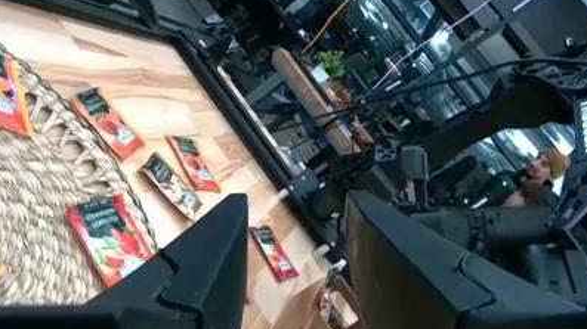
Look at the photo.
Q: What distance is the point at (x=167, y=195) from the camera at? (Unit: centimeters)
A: 45.3
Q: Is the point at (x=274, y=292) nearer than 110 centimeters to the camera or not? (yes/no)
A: Yes
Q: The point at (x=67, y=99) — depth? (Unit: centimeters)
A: 40.9
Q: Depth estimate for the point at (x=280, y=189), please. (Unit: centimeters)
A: 77.6
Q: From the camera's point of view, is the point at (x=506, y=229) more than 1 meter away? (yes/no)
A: No
